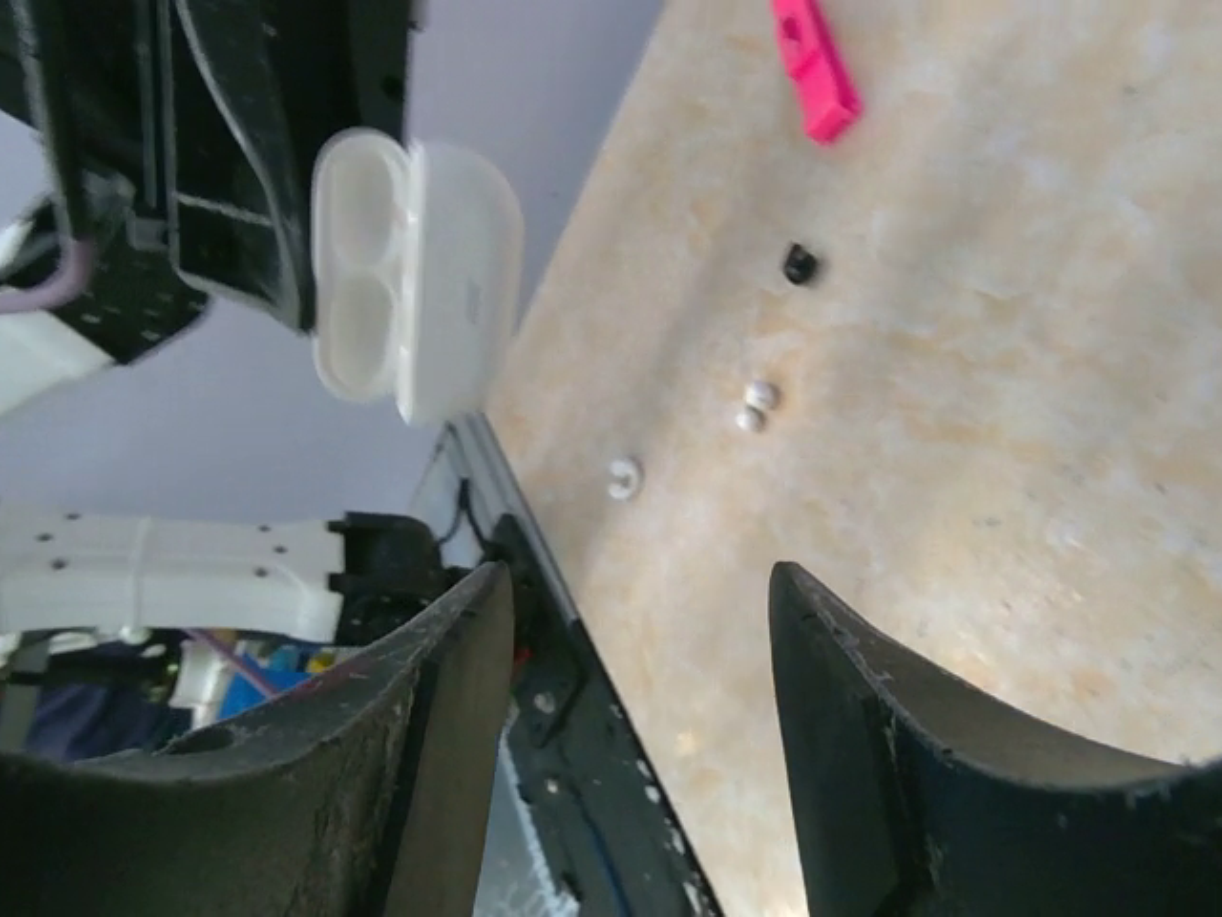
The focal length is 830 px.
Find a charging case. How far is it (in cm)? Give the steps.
Location: (417, 211)
Edges: (417, 144), (417, 423)
Size in the image = 423 - 144 = 279 px
True size ~ 6.4 cm
Depth = focal length * true size / size in the image = 830 * 6.4 / 279 = 19.0 cm
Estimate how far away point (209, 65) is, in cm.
21.3
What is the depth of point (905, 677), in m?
0.092
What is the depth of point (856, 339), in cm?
41.1
